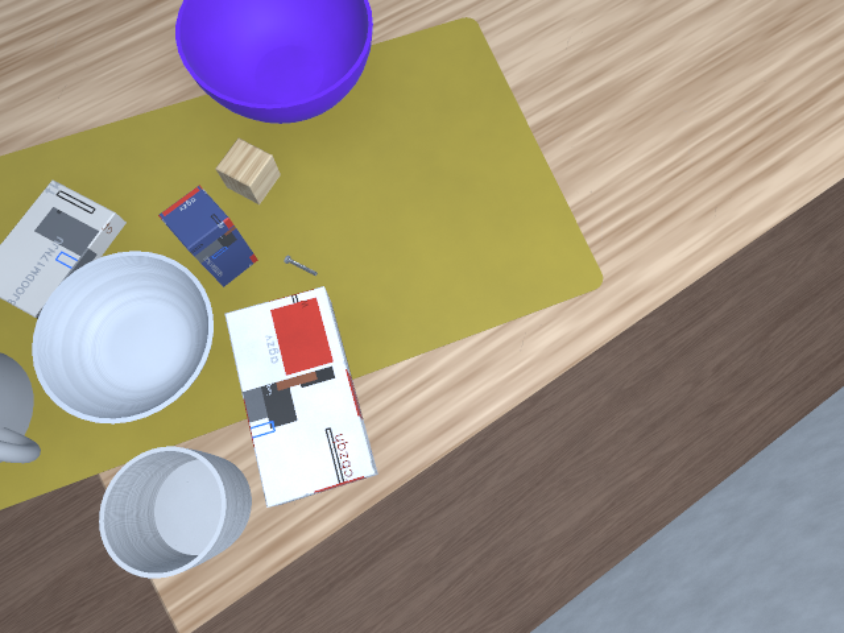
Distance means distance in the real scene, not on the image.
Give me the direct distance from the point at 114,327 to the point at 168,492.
11.5 centimetres

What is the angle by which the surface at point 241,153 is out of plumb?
90 degrees

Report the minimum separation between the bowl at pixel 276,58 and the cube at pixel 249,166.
1.5 centimetres

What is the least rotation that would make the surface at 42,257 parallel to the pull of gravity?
90 degrees

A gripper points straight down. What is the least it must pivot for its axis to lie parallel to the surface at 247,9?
36 degrees

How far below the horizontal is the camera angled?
74 degrees

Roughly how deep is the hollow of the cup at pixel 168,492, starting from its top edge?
5.6 centimetres

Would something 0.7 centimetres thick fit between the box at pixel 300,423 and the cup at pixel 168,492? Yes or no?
yes

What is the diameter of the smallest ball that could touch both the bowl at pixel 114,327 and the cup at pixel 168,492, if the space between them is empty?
2.5 centimetres

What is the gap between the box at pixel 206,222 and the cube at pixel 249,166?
2.6 centimetres

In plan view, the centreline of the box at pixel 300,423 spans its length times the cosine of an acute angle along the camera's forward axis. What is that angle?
21 degrees

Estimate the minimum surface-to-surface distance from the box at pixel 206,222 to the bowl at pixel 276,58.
6.7 centimetres

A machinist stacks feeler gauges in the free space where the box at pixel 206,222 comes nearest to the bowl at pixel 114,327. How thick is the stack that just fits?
0.8 centimetres

